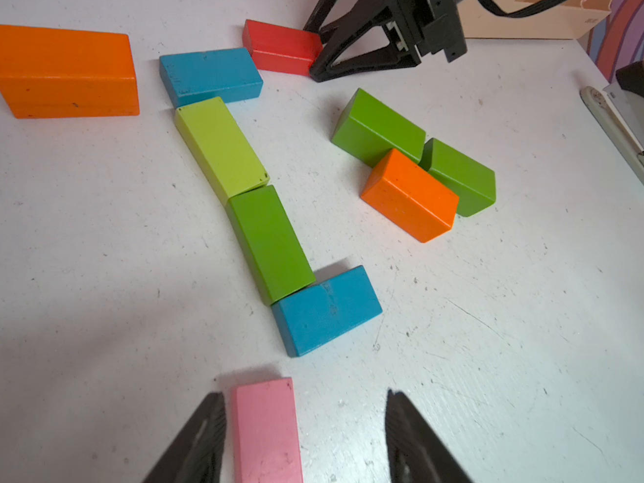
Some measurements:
**What direction, left or right, puts the gripper in line with the pink block located at (265, 444)?**
left

**To point my fingers straight at the pink block located at (265, 444), up or down in my image?**
down

**What is the remaining forward travel for the fingers to reach the pink block located at (265, 444)? I need it in centimetres. Number only.**
2.9

